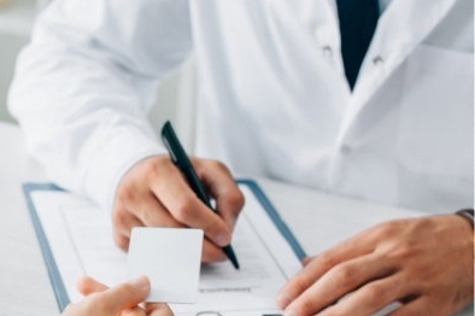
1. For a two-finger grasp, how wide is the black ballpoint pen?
1.1 centimetres
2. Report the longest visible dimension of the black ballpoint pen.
14.8 centimetres
